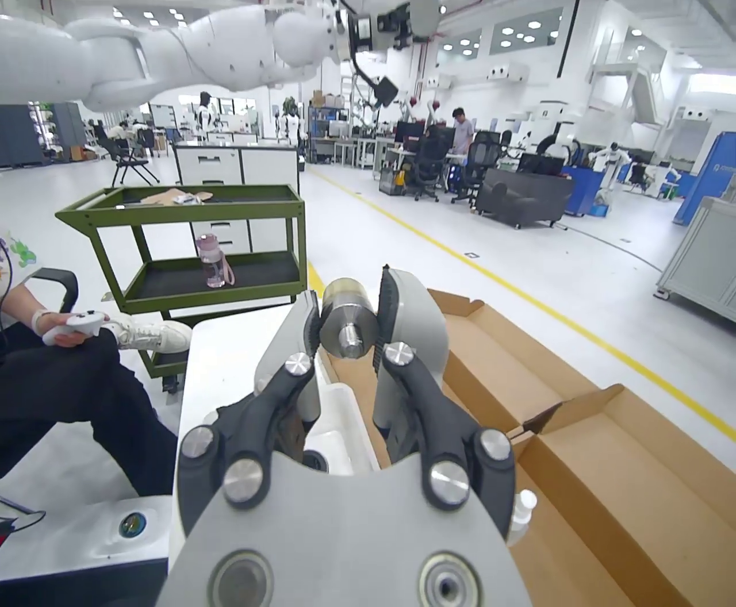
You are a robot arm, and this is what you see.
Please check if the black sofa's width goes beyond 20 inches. Yes
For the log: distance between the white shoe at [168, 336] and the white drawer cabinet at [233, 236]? The white shoe at [168, 336] and the white drawer cabinet at [233, 236] are 52.9 inches apart.
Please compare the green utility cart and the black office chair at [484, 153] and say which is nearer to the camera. In the comparison between the green utility cart and the black office chair at [484, 153], the closer to the camera is the green utility cart.
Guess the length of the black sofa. In real life, the black sofa is about 40.1 inches long.
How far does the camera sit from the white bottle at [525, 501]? The white bottle at [525, 501] sits 9.1 inches from the camera.
